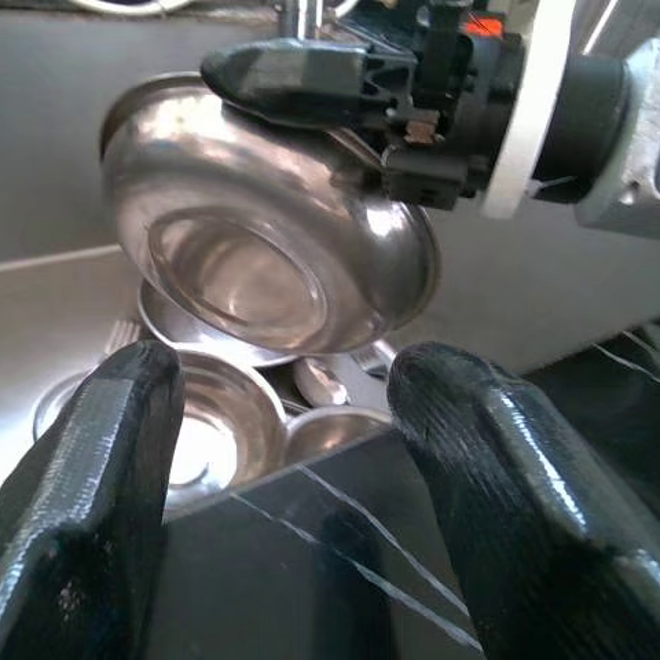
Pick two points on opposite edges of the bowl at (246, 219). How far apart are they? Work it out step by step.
Real size ≈ 16.3 cm
Endpoints: (102, 156), (428, 299)
Size in pixels = √((428 - 102)² + (299 - 156)²) = 356 px
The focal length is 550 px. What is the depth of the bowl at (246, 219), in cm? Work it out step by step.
Depth = focal length · real size / size in pixels = 550 · 16.3 / 356 = 25.2 cm
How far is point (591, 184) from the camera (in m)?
0.18
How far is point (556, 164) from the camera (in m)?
0.18
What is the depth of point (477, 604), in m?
0.07
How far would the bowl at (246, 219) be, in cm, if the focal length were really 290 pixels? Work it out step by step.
Depth = focal length · real size / size in pixels = 290 · 16.3 / 356 = 13.3 cm
